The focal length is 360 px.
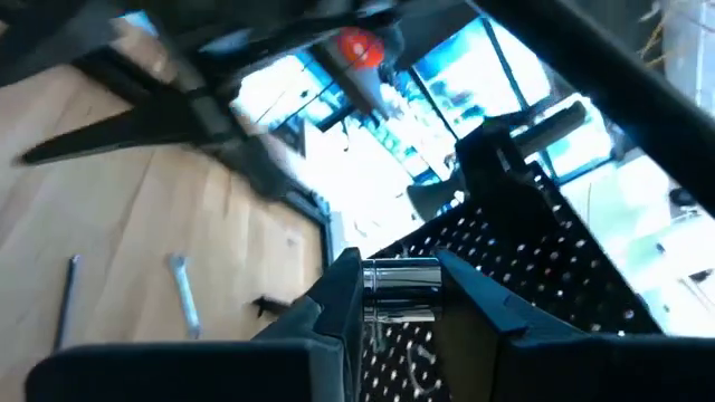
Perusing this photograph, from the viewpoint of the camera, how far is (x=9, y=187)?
1.132 ft

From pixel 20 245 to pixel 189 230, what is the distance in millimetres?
183

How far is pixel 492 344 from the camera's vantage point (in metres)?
0.061

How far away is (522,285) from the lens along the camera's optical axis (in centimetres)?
39.8

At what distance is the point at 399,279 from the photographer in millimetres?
93

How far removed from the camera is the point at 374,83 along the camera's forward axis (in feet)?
3.484

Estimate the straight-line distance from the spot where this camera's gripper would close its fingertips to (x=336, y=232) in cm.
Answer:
70.7

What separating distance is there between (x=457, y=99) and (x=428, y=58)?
55.3 centimetres

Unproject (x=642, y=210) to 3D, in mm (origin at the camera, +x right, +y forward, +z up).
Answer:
(3317, 4275, -110)

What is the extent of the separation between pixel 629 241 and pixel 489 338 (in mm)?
5325

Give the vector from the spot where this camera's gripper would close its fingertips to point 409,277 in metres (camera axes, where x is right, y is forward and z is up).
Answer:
(0.001, -0.016, -0.001)

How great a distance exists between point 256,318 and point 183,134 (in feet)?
1.340

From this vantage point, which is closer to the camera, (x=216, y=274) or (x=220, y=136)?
(x=220, y=136)

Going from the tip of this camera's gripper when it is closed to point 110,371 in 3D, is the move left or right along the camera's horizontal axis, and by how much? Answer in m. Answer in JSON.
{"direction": "left", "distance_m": 0.036}

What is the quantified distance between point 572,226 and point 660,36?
14.688 feet

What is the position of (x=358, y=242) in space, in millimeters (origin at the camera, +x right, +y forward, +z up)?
(-16, 904, -104)

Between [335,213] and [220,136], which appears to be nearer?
[220,136]

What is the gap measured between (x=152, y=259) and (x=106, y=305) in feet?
0.249

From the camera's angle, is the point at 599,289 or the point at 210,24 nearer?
the point at 210,24

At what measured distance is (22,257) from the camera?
32.7 cm

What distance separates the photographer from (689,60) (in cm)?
343.1

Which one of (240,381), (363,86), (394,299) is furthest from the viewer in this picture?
(363,86)

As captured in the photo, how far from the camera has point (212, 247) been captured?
515 mm

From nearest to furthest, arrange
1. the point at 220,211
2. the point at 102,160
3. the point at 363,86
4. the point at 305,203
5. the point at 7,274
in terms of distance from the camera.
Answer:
the point at 7,274
the point at 102,160
the point at 220,211
the point at 305,203
the point at 363,86

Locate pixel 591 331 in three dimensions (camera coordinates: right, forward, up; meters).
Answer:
(0.215, 0.340, -0.123)

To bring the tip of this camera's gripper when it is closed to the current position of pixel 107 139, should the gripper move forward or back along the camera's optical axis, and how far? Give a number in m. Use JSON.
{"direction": "forward", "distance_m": 0.054}

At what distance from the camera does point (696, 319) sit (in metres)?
4.052
